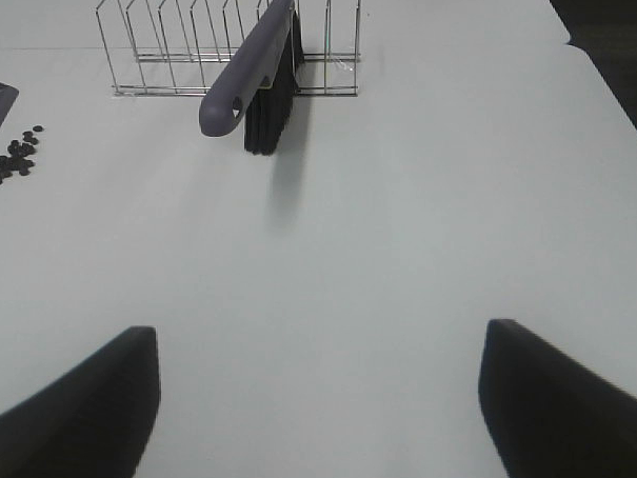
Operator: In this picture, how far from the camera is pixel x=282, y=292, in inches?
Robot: The camera is 17.5 inches from pixel x=282, y=292.
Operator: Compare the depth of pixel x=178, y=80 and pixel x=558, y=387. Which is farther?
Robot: The farther one is pixel x=178, y=80.
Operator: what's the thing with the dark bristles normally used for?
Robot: sweeping or scrubbing
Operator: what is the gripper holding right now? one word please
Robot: nothing
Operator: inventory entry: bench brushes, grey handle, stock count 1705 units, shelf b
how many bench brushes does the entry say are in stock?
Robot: 1705 units
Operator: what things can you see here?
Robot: a brush with a grey handle, a wire rack, some small dark pieces and part of a grey object at the left edge, all on a pale surface.
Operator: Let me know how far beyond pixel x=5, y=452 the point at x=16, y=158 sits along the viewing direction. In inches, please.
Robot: The point at x=16, y=158 is farther by 19.7 inches.
